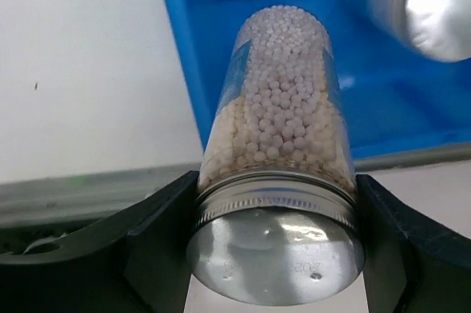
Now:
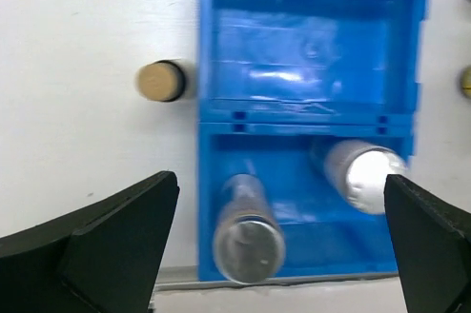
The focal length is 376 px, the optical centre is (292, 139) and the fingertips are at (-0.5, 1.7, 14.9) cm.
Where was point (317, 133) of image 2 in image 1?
out of view
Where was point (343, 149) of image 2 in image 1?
out of view
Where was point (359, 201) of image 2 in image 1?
[428, 41]
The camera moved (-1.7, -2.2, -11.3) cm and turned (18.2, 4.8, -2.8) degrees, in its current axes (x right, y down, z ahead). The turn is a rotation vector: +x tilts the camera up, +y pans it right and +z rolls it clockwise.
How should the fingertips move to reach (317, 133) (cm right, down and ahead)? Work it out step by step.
Match in image 1: out of view, so can't triangulate
Depth ≈ 34.5 cm
Right of the camera = (x - centre x) × depth / focal length = (317 - 292) × 34.5 / 376 = 2.3 cm
Down from the camera = (y - centre y) × depth / focal length = (133 - 139) × 34.5 / 376 = -0.6 cm
From the fingertips = (right, down, depth) - fingertips = (2.3, -0.6, 34.5) - (-0.5, 1.7, 14.9) = (2.8, -2.3, 19.6) cm
Between the fingers? no
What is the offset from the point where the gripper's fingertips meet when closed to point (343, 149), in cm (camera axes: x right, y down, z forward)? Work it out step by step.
Match in image 1: out of view, so can't triangulate
Depth ≈ 34.7 cm
Right of the camera = (x - centre x) × depth / focal length = (343 - 292) × 34.7 / 376 = 4.7 cm
Down from the camera = (y - centre y) × depth / focal length = (149 - 139) × 34.7 / 376 = 0.9 cm
From the fingertips = (right, down, depth) - fingertips = (4.7, 0.9, 34.7) - (-0.5, 1.7, 14.9) = (5.2, -0.8, 19.8) cm
Between the fingers? no
